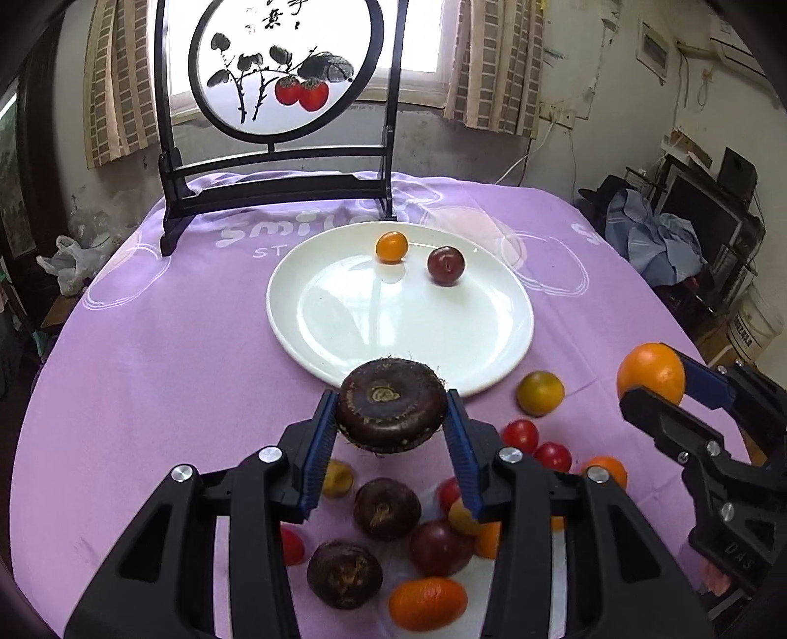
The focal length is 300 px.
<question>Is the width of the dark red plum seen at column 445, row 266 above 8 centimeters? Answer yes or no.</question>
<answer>No.</answer>
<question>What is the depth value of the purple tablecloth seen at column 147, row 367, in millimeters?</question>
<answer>218</answer>
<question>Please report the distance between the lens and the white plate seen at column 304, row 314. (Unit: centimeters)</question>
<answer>27.8</answer>
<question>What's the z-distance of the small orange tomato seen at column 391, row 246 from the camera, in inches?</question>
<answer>13.3</answer>
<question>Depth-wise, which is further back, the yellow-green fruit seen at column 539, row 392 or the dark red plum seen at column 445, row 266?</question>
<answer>dark red plum</answer>
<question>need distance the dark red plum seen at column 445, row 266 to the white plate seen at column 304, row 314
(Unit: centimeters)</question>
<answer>15.2</answer>
